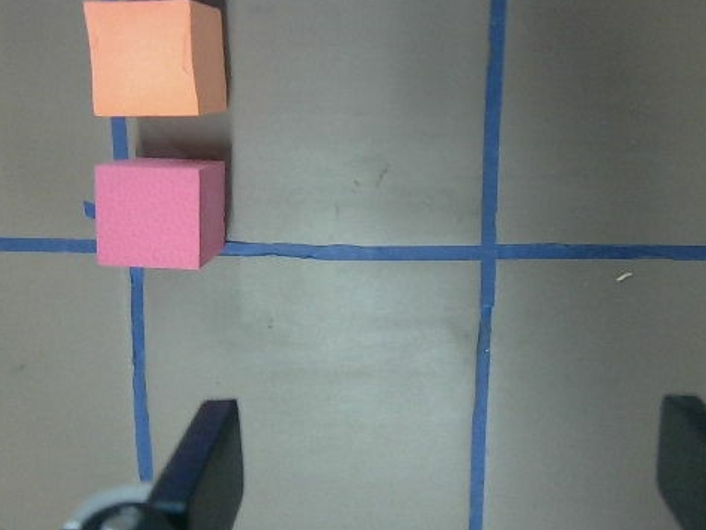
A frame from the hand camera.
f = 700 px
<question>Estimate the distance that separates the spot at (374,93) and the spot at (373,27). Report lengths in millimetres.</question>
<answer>About 39 millimetres</answer>
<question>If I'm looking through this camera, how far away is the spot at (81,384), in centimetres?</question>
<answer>About 51.0 centimetres</answer>
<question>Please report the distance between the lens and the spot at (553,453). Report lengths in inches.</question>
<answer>About 19.2 inches</answer>
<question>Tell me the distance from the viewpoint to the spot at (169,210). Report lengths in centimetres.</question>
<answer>About 40.8 centimetres</answer>
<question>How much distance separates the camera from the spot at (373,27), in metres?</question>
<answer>About 0.422 metres</answer>
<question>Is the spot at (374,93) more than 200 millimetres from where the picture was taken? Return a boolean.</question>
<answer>True</answer>
